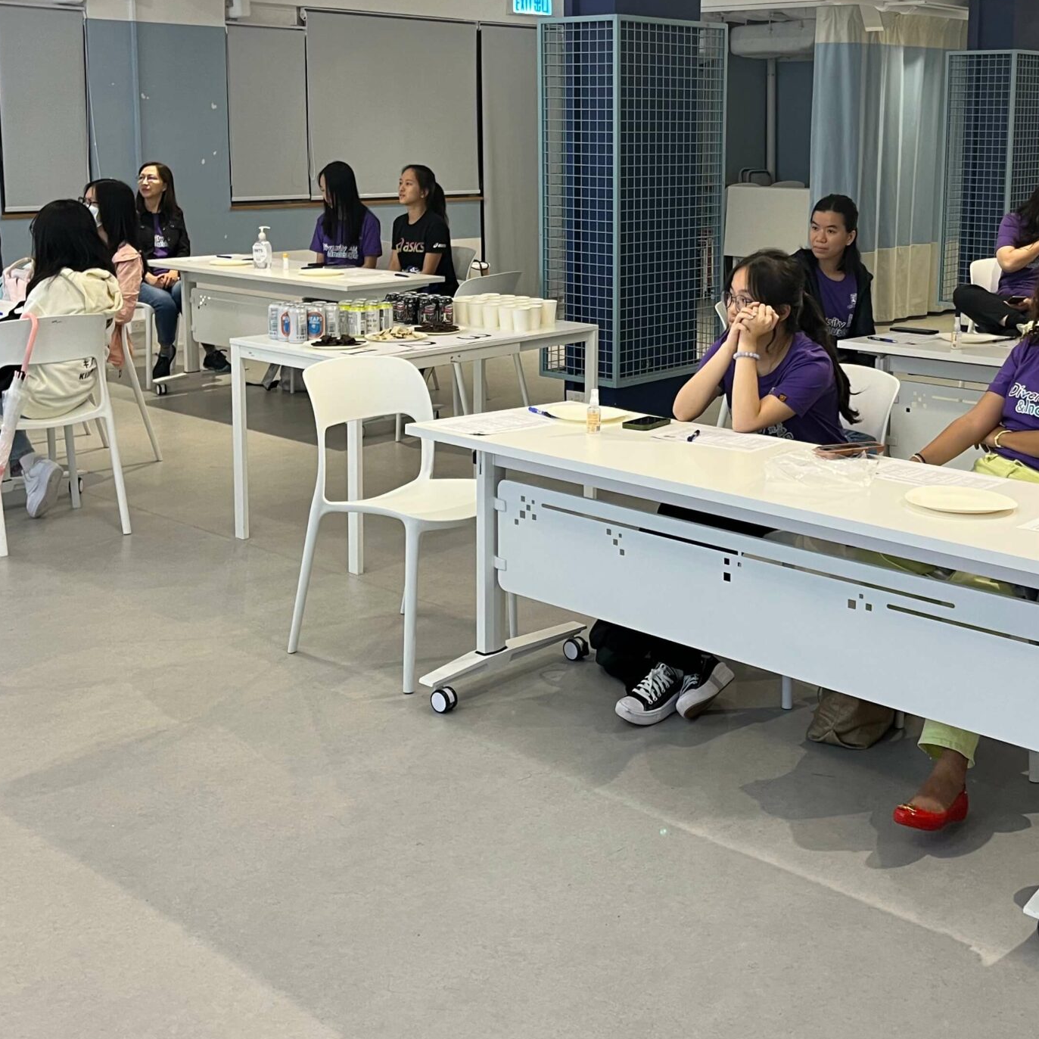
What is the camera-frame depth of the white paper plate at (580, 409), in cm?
396.5
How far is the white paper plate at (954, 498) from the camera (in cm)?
299.8
